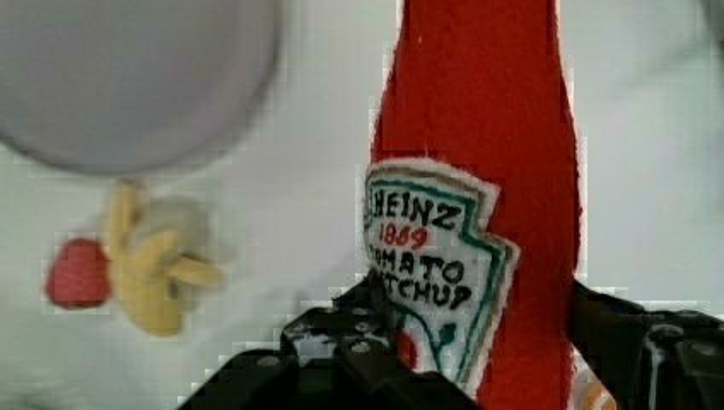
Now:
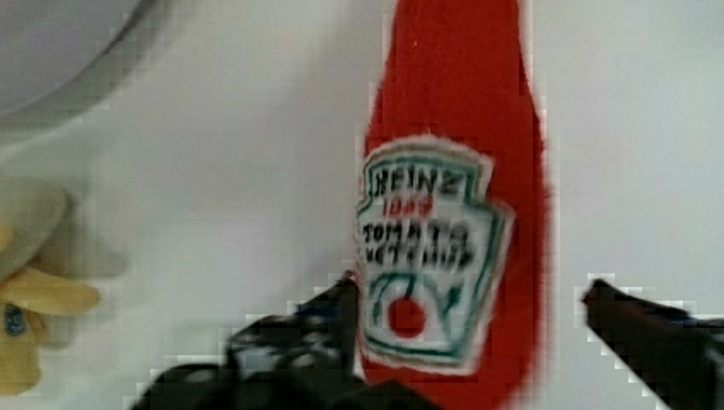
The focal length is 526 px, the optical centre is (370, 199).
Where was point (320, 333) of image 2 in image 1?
on the gripper
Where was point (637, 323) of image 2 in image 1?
on the gripper
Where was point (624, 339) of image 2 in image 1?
on the gripper
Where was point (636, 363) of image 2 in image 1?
on the gripper
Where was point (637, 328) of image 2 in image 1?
on the gripper
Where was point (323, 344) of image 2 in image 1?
on the gripper
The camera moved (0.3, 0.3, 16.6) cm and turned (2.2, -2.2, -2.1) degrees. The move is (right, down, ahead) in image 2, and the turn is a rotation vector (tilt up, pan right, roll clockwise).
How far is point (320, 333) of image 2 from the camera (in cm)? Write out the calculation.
In image 1: it moves with the camera, so can't triangulate
Depth ≈ 11.7 cm
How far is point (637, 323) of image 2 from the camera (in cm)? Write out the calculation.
In image 1: it moves with the camera, so can't triangulate
Depth ≈ 13.9 cm
